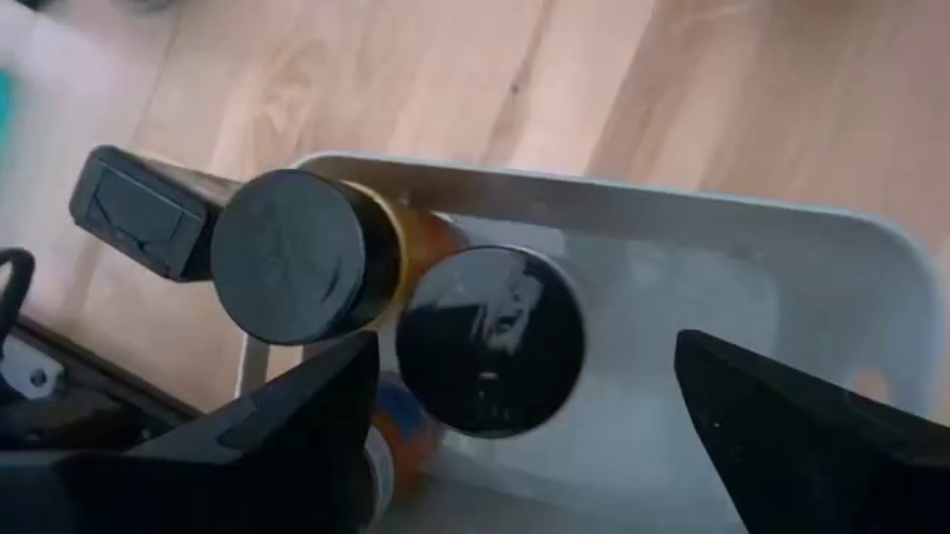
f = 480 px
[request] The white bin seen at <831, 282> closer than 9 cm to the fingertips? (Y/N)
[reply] N
